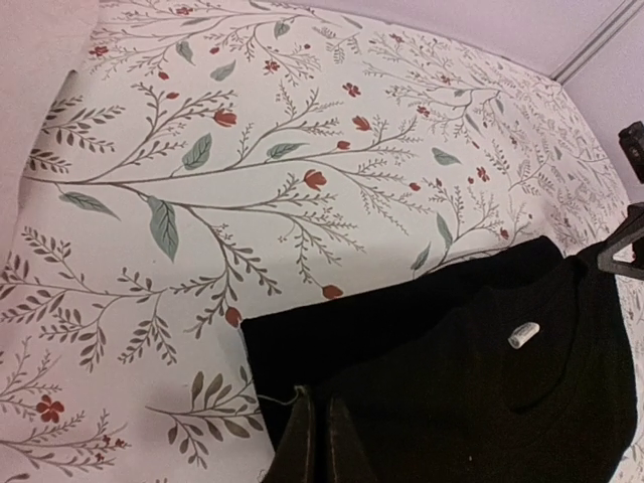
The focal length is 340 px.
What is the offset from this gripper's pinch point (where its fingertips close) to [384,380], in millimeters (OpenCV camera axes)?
(34, 23, 73)

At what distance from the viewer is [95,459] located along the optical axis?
4.43 inches

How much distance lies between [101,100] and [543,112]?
569mm

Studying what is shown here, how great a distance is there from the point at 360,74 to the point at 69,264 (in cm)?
27.3

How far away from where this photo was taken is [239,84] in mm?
234

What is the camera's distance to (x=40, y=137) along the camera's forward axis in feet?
0.53

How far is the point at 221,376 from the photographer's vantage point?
0.499 feet

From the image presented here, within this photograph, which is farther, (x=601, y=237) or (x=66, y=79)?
(x=601, y=237)

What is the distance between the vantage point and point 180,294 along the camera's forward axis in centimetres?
16.2

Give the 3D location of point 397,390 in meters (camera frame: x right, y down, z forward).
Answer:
(0.042, 0.082, 0.167)

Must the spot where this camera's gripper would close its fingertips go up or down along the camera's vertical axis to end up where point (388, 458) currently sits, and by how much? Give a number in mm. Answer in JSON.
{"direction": "down", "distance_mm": 66}

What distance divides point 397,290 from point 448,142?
0.542ft

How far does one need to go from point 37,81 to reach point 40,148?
4.5cm

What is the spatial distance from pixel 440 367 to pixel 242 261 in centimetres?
12.8

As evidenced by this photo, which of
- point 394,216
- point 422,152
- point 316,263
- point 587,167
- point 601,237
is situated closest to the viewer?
point 316,263

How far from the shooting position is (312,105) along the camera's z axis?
0.25 metres

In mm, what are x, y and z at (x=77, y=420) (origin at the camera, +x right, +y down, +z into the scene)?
(-113, 86, 117)

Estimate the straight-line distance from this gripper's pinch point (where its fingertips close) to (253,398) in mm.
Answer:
73

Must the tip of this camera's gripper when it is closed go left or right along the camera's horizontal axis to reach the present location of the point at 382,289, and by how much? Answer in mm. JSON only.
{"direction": "right", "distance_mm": 37}

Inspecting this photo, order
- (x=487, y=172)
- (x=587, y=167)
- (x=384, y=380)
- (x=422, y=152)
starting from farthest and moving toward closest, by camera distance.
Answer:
(x=587, y=167)
(x=487, y=172)
(x=422, y=152)
(x=384, y=380)

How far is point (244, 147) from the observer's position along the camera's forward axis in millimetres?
211

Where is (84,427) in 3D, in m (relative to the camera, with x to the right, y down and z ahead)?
(-0.110, 0.089, 0.117)

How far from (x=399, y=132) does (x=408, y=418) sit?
214 millimetres

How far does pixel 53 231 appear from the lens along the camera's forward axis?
14.7 centimetres

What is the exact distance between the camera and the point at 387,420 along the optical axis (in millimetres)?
160

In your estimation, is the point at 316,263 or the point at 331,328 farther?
the point at 316,263
